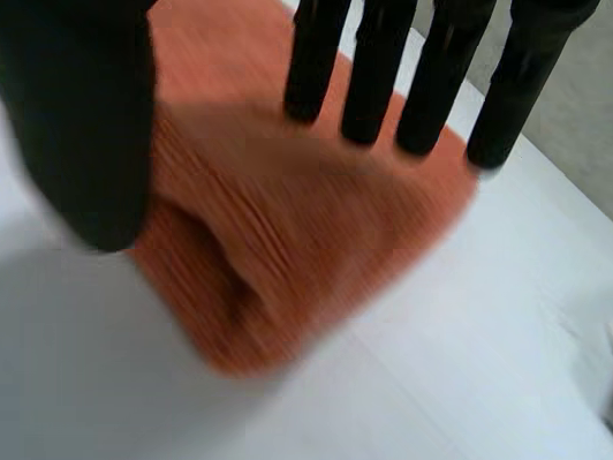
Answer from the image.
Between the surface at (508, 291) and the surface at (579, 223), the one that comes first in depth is the surface at (508, 291).
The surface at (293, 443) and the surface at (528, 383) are 0.144 meters apart.
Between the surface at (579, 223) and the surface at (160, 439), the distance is 0.490 meters.
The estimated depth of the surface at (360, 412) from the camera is 0.152 meters.
